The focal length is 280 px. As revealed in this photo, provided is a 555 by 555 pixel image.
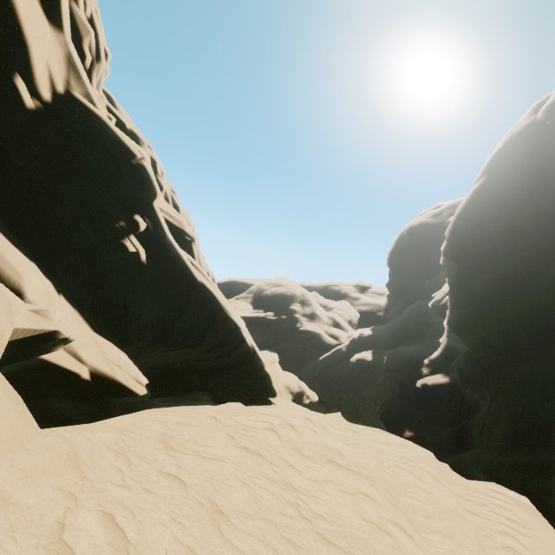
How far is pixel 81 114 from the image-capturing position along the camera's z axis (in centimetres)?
875

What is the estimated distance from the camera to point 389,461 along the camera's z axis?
5.65m

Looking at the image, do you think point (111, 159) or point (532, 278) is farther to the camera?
point (532, 278)

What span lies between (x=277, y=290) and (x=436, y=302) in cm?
3480

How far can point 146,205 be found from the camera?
1103 cm

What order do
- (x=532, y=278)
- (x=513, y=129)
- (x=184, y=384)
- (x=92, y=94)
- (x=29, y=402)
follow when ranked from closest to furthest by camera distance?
(x=29, y=402) → (x=92, y=94) → (x=184, y=384) → (x=532, y=278) → (x=513, y=129)

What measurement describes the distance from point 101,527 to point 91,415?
873cm

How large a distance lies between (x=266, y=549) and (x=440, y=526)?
10.4 ft

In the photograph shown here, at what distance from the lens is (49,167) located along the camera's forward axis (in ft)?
26.9

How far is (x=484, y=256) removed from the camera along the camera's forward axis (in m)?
26.3

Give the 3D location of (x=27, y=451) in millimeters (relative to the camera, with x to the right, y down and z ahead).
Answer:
(-2458, 1708, 2727)

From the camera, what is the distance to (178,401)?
549 inches

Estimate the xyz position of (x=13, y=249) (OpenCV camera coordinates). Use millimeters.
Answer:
(-6352, -678, 6676)

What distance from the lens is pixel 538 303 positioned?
782 inches

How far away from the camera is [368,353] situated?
54.9m

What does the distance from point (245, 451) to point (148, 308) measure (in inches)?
336

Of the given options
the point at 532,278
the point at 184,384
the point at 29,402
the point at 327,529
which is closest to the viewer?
the point at 327,529

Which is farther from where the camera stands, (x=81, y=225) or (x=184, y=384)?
(x=184, y=384)

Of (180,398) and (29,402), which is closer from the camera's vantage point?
(29,402)

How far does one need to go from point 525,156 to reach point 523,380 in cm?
1735

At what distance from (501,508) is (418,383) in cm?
3422

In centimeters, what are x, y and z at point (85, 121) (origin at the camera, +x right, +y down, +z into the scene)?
(-610, -494, 881)

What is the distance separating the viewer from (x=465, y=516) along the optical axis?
4.63m
